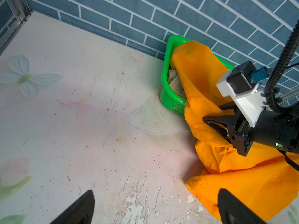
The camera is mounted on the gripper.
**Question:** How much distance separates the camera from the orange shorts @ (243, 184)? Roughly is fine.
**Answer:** 263mm

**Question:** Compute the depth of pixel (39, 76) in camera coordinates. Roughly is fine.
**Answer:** 335mm

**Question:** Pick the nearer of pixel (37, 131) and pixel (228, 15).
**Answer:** Pixel (37, 131)

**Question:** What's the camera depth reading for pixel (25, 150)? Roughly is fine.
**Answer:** 256mm

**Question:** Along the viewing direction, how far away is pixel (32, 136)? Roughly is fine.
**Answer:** 271mm

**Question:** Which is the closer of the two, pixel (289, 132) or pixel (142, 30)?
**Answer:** Pixel (289, 132)

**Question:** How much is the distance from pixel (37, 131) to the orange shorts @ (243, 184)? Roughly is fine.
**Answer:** 465mm

